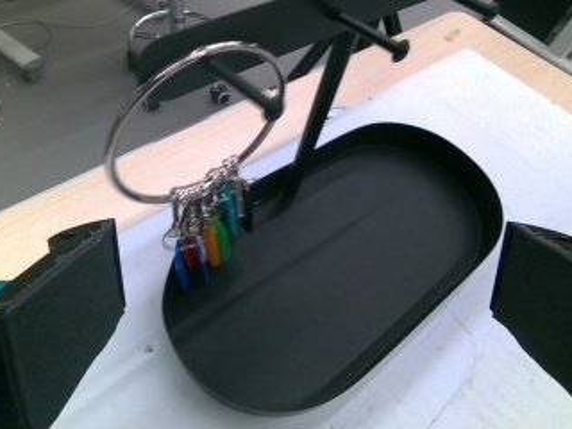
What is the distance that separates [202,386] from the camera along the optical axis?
0.22 meters

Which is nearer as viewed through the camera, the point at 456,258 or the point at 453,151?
the point at 456,258

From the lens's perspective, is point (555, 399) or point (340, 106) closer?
point (555, 399)

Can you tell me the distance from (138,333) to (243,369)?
75mm

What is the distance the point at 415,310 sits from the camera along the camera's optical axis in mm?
294

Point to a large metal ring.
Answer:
[193,122]

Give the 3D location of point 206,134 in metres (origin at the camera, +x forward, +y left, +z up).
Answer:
(0.388, 0.080, 0.080)

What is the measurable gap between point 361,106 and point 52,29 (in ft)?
4.96

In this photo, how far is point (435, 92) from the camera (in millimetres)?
452

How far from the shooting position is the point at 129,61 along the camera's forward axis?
132.7 cm

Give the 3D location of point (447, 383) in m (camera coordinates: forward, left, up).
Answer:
(0.271, -0.111, -0.116)

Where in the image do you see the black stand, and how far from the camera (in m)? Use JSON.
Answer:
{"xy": [319, 108], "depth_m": 0.248}

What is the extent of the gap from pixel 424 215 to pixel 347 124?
12.2 centimetres

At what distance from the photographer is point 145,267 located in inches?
11.19

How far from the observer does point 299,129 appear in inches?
15.85

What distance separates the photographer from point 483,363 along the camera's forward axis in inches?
11.13

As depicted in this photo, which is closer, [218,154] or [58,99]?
[218,154]

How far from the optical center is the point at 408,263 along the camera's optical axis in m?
0.32

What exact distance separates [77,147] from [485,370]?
120.0 cm

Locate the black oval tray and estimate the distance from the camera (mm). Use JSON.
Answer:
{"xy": [426, 295], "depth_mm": 304}
